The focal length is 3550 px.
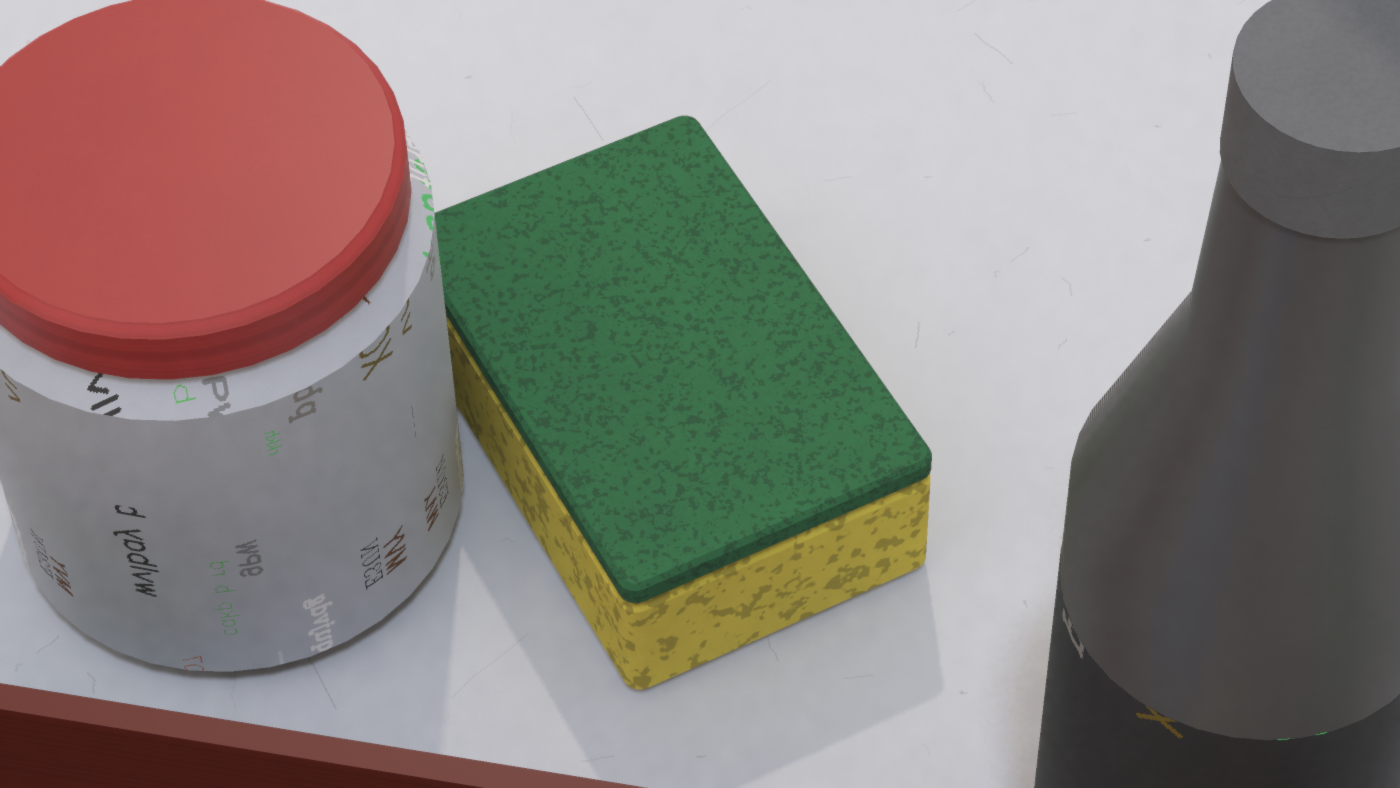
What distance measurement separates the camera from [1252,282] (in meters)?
0.48

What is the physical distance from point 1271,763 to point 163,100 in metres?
0.23

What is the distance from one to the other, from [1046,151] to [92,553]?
0.23m

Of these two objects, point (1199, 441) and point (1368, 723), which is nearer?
point (1199, 441)

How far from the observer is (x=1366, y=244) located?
0.47 metres

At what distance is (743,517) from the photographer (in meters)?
0.66

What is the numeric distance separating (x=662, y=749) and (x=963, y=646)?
62mm

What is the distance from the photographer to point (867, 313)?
2.415ft

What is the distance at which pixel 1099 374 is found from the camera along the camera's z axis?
725 mm

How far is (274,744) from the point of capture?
1.920ft

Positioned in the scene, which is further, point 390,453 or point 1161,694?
point 390,453

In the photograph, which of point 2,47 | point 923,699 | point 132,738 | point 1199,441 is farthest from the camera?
point 2,47

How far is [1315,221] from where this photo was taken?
46.5cm

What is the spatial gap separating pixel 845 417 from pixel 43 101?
16.1 cm

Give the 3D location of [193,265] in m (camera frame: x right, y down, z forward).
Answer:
(-0.087, -0.022, 0.610)

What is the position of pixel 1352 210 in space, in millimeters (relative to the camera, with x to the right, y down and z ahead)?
(85, -24, 462)

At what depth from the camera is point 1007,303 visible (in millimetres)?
737
